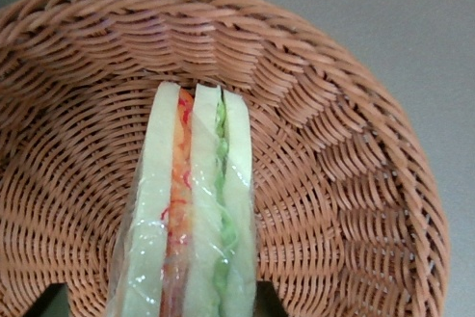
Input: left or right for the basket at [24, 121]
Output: The basket at [24, 121] is positioned to the gripper's left.
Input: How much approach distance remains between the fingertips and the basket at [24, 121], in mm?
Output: Looking down the gripper's axis, the fingertips are behind the basket at [24, 121] by 63 mm.
